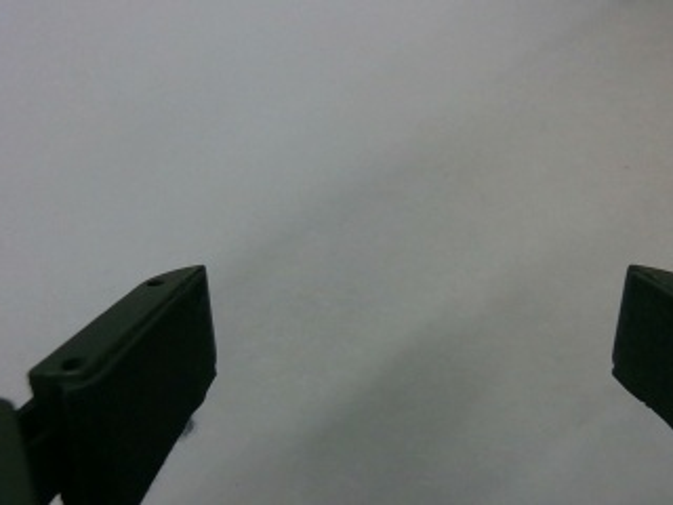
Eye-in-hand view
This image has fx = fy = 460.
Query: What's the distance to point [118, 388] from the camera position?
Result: Around 2.6 inches.
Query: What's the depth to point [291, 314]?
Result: Close to 6.2 inches.
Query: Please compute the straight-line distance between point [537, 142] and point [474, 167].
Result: Roughly 1.1 inches.
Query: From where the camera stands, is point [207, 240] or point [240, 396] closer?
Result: The closer one is point [240, 396].
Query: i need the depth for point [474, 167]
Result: It's 6.6 inches away.
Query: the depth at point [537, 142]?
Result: It's about 6.6 inches away.
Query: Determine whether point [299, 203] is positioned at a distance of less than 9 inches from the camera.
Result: Yes.
